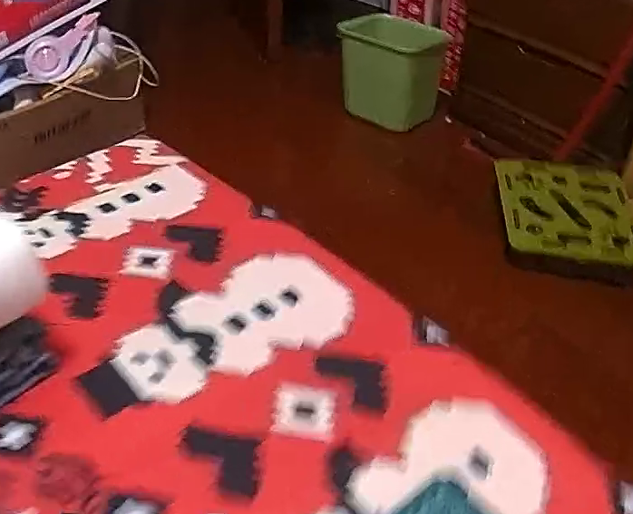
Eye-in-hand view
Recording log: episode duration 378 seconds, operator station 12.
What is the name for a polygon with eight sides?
A polygon with eight sides is called an octagon.
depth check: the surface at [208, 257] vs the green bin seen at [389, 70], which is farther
The green bin seen at [389, 70].
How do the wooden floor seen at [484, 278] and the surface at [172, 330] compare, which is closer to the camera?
The surface at [172, 330].
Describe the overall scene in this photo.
This is an indoor view over a surface covered with a festive patterned fabric showing snowmen. Beyond it is a reddish-brown floor with a plastic bin and a flat, blocky item with a patterned top. A box filled with assorted items sits at the upper left.
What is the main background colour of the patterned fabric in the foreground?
The fabric's background is red.
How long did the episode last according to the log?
378 seconds
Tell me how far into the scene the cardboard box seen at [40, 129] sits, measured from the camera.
~130cm.
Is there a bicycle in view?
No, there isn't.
